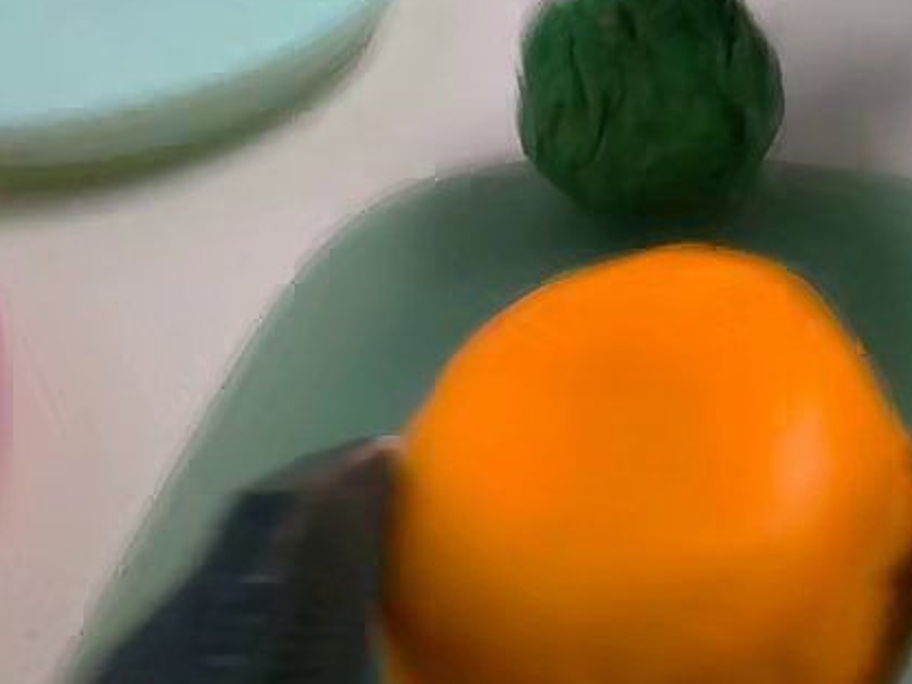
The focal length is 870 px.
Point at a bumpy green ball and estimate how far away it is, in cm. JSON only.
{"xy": [651, 113], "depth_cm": 17.9}
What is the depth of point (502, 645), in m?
0.084
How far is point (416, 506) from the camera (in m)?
0.094
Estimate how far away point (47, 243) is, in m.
0.213
